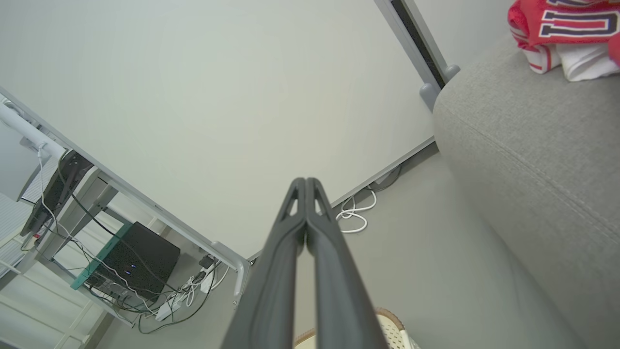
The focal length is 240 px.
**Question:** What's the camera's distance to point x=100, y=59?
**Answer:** 24.6in

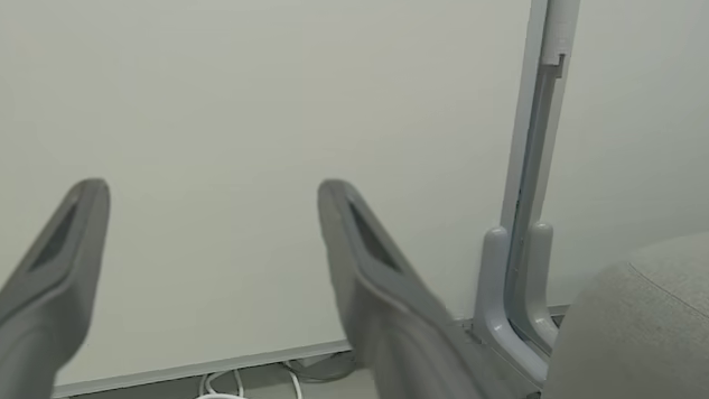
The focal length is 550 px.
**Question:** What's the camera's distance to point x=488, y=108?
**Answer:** 32.7in

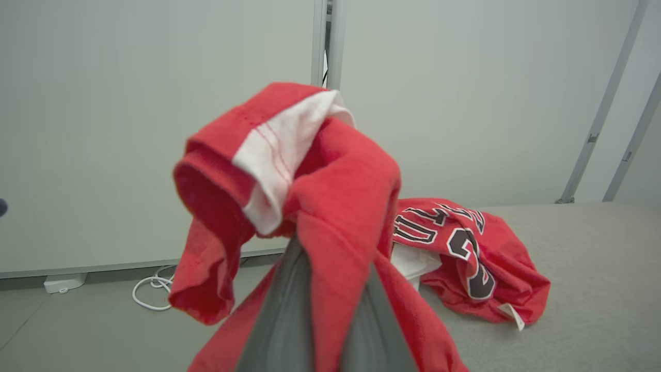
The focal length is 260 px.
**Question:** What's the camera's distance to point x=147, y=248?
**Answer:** 28.2in

